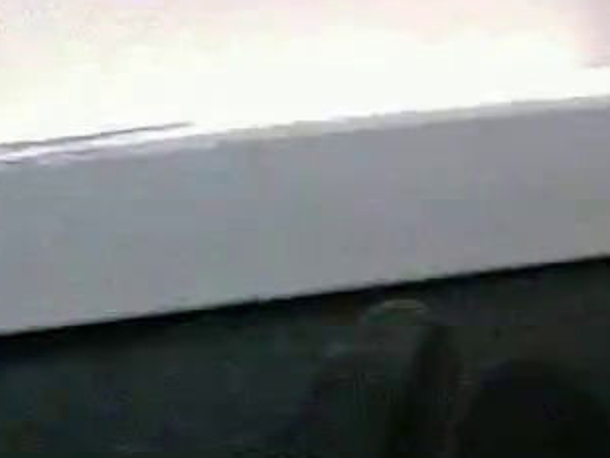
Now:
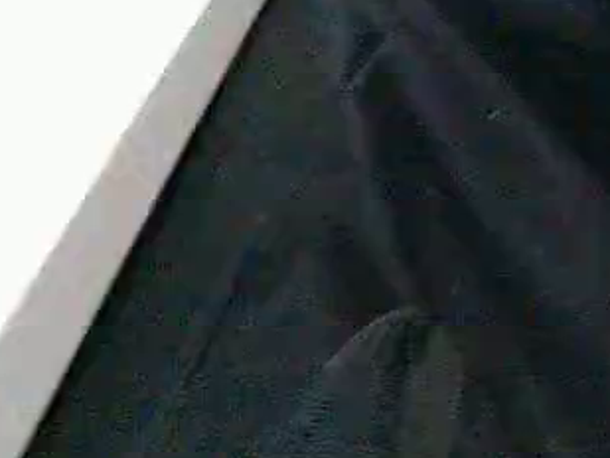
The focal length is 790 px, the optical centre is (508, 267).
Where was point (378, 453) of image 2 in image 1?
on the gripper
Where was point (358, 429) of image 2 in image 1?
on the gripper
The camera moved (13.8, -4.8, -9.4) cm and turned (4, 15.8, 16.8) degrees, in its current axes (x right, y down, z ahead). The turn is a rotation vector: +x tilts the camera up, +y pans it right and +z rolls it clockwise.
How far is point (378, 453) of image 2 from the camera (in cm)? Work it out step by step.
In image 1: it moves with the camera, so can't triangulate
Depth ≈ 7.9 cm
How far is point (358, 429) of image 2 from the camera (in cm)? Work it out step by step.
In image 1: it moves with the camera, so can't triangulate
Depth ≈ 7.9 cm
